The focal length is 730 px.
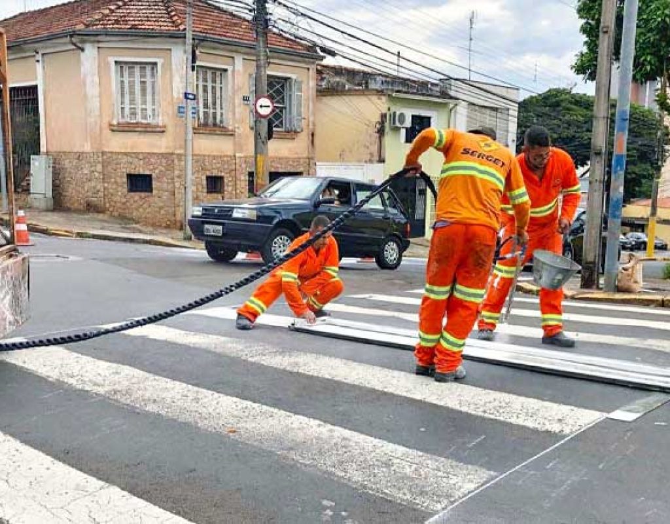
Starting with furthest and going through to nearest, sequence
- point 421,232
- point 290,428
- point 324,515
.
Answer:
point 421,232, point 290,428, point 324,515

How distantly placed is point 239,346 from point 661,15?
11.8 metres

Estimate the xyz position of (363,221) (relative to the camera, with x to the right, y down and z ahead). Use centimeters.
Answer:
(56, -81, 1435)

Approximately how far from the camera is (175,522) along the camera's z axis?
312 cm

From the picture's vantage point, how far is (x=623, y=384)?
16.4ft

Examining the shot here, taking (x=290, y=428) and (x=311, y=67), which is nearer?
(x=290, y=428)

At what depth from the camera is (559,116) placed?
45.3 metres

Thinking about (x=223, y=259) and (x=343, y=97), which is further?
(x=343, y=97)

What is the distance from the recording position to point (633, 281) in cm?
1077

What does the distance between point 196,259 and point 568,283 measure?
6.87 meters

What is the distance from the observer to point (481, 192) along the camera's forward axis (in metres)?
5.11

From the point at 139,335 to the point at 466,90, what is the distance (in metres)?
28.1

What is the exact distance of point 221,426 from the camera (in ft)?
13.9

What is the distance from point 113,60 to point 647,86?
137 feet

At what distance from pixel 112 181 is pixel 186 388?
18.3 m

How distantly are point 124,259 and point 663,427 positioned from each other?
10.6 metres

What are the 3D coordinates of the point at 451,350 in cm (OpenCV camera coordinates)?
(81, 62, 509)

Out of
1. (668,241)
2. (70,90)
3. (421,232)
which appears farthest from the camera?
(668,241)

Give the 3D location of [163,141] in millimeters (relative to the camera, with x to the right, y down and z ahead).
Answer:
(-5199, -3634, 22062)

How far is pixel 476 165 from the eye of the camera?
16.8 ft

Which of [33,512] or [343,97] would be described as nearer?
[33,512]

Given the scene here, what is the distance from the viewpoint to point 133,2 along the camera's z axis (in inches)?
898

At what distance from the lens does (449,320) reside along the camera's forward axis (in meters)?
5.16
